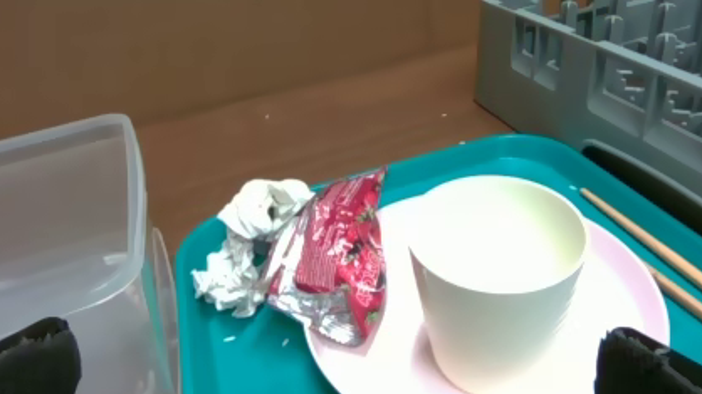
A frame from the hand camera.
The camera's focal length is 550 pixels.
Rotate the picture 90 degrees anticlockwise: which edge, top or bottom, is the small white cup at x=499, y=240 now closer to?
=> top
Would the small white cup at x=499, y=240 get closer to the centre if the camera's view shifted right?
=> yes
